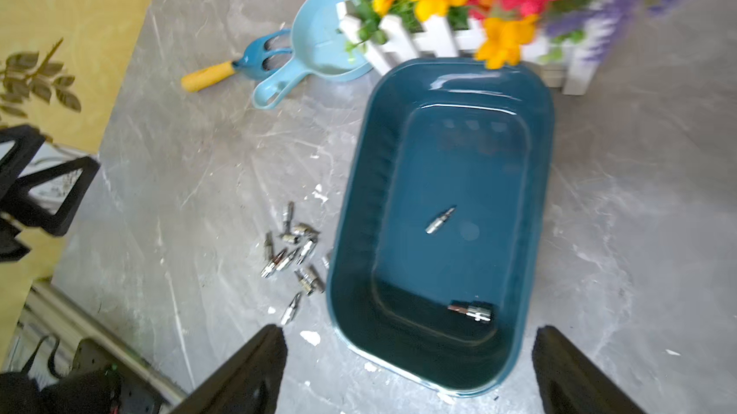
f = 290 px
Measured from the fingertips, the dark teal storage box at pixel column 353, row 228 is 201 mm away.
